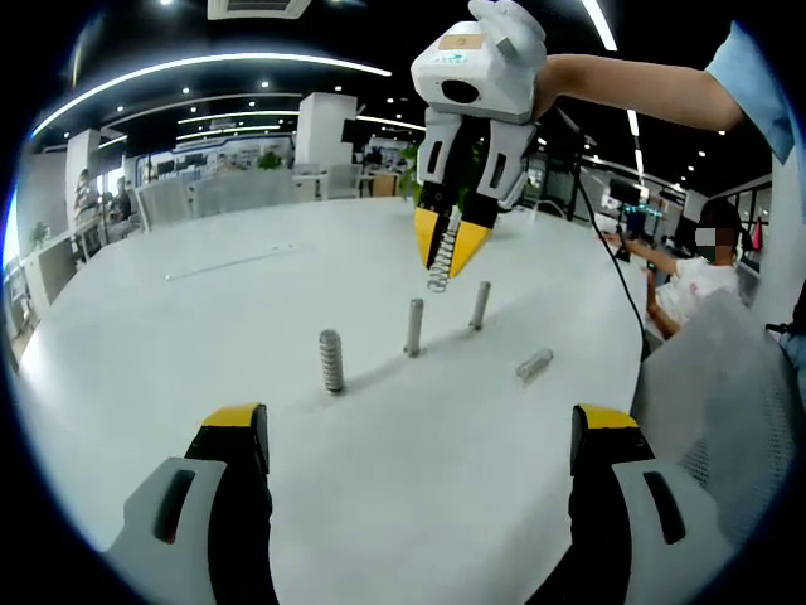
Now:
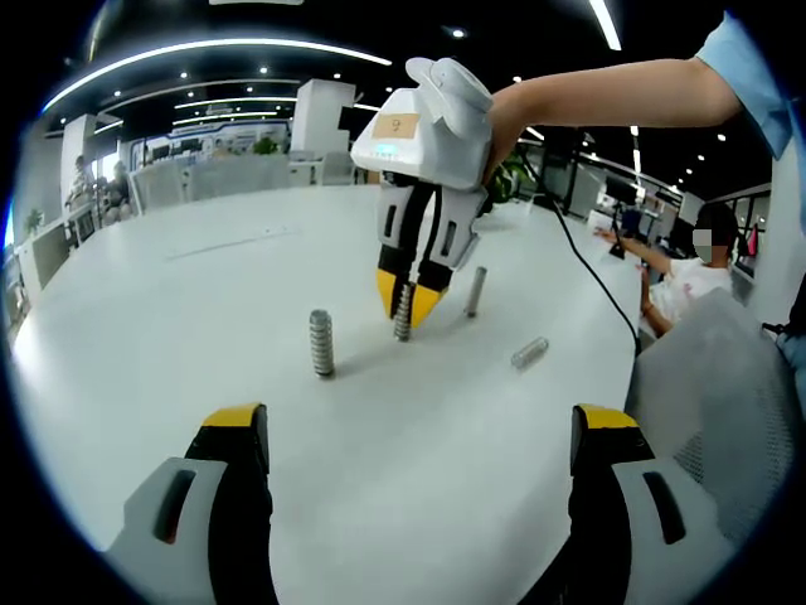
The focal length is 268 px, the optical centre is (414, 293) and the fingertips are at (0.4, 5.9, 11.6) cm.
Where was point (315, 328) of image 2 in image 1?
[325, 347]
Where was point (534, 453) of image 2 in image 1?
[537, 463]
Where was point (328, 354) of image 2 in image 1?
[337, 372]
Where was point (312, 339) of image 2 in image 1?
[323, 358]
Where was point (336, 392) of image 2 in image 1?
[346, 407]
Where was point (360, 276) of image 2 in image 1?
[369, 294]
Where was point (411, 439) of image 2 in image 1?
[417, 452]
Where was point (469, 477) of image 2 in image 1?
[472, 488]
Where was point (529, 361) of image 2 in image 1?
[534, 372]
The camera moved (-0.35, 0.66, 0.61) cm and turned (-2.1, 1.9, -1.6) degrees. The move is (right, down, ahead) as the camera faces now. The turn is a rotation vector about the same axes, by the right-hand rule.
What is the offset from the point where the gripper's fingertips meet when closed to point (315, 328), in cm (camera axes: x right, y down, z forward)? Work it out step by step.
Same point in image 1: (325, 347)
Lens distortion: small
With the camera's turn undone = (325, 347) rotated by (2.1, -1.9, 1.6) degrees = (314, 335)
Disparity in y = 335 - 328 = 7 px, too small to triangulate
Estimated depth ≈ 16.7 cm
Right of the camera ≈ -6.5 cm
Down from the camera ≈ 2.3 cm
Offset = (right, down, depth) - fingertips = (-6.5, 2.3, 16.7) - (0.4, 5.9, 11.6) = (-6.9, -3.6, 5.1) cm
Between the fingers? no
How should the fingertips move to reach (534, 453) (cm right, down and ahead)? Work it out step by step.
Same point in image 1: (537, 463)
Lens distortion: too large to triangulate
Estimated depth ≈ 15.1 cm
Right of the camera ≈ 8.5 cm
Down from the camera ≈ 11.3 cm
Offset = (right, down, depth) - fingertips = (8.5, 11.3, 15.1) - (0.4, 5.9, 11.6) = (8.1, 5.4, 3.5) cm
Between the fingers? no
